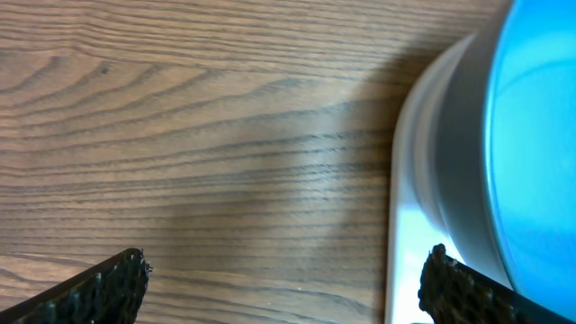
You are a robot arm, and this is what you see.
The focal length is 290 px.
<question>Distance, the surface at <193, 310> to the surface at <300, 148>?
A: 19 cm B: 11 cm</question>
<answer>B</answer>
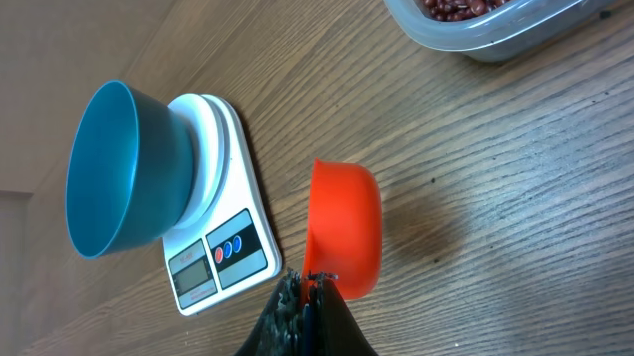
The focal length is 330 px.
<question>Distance, the surface at <411, 78> to the surface at <463, 92>?
A: 8 cm B: 4 cm</question>
<answer>B</answer>
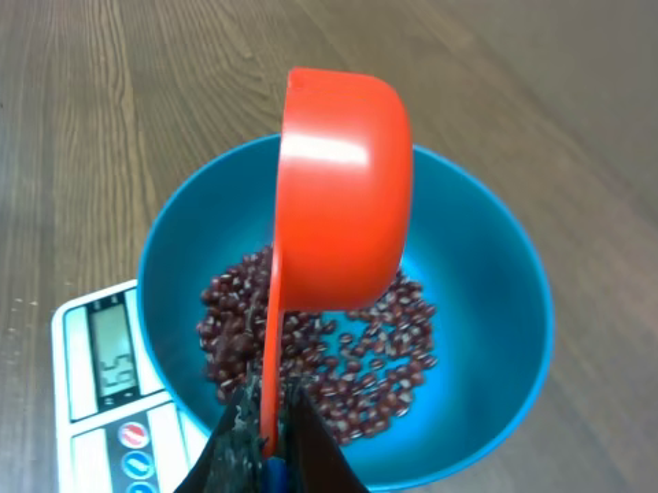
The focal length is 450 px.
<question>Distance, the surface at <613, 166> to the surface at <410, 380>?
A: 14 cm B: 62 cm C: 132 cm D: 30 cm</question>
<answer>D</answer>
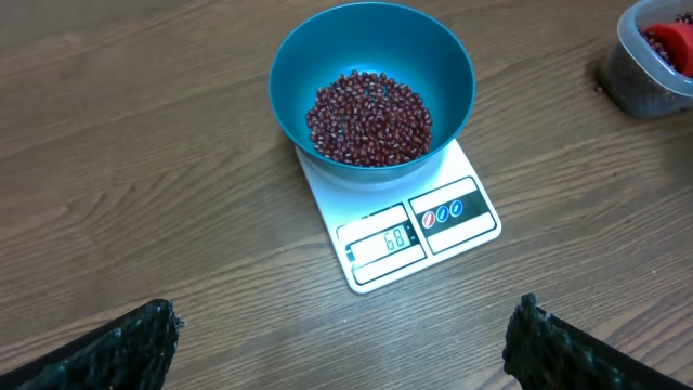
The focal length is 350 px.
<question>Distance, the surface at <500, 280> to the surface at <592, 140>?
A: 9 cm B: 19 cm</question>
<answer>B</answer>
